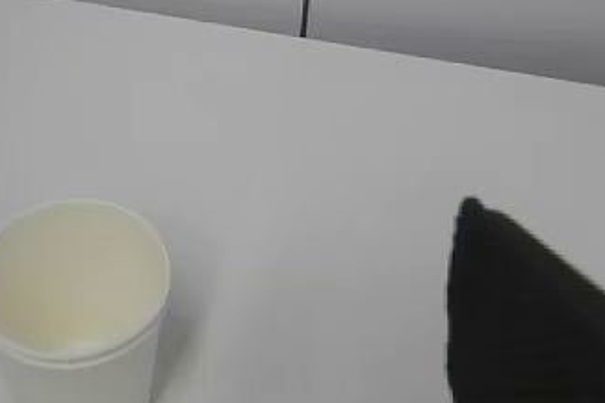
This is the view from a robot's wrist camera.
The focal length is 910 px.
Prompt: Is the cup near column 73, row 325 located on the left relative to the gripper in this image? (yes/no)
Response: yes

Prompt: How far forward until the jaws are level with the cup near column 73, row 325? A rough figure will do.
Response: about 23 cm

